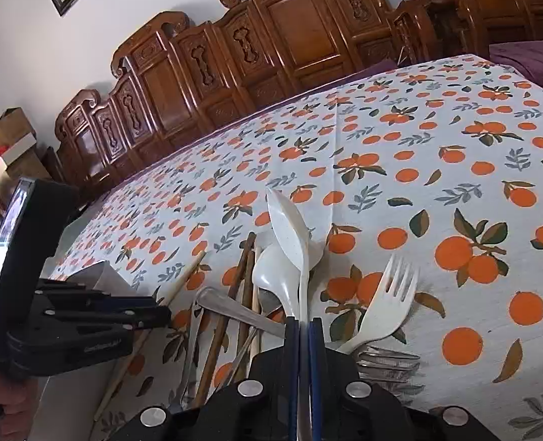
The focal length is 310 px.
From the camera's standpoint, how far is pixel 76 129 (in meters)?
1.65

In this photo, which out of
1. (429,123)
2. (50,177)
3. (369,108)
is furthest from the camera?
(50,177)

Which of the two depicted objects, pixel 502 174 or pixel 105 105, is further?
pixel 105 105

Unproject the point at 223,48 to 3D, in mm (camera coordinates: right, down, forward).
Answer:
(-227, -762, 1213)

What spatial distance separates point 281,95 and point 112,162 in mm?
1092

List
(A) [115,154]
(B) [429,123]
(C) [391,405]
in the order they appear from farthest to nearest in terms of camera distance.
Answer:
(A) [115,154] → (B) [429,123] → (C) [391,405]

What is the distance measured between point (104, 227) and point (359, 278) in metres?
0.61

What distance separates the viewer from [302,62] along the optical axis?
1146mm

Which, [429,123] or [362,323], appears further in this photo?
[429,123]

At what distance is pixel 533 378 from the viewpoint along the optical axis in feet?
0.28

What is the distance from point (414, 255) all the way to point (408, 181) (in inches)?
3.37

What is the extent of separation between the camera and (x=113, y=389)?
21.3 cm

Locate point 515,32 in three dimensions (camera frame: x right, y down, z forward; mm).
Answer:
(921, -793, 767)

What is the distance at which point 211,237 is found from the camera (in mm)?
323

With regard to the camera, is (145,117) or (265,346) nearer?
(265,346)

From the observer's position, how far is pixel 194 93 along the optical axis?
1340mm

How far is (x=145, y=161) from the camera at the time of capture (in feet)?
5.19

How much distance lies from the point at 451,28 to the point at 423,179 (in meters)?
0.74

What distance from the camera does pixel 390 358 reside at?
136mm

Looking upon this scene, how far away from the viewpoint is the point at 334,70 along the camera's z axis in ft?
3.67

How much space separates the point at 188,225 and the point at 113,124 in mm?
1537

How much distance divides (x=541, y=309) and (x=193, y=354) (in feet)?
0.73

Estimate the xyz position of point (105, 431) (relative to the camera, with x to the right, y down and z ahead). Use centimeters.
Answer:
(-13.9, 16.1, 17.9)
